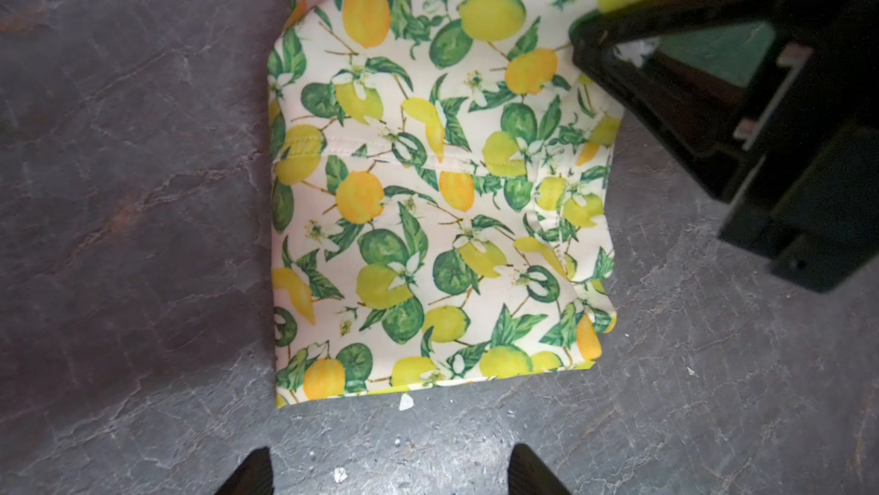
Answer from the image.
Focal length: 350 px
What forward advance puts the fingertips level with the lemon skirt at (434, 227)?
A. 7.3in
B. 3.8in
B.
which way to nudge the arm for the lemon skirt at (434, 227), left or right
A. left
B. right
B.
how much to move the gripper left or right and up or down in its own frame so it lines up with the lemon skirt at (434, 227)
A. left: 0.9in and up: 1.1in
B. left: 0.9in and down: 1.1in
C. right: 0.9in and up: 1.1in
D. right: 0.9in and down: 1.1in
C.
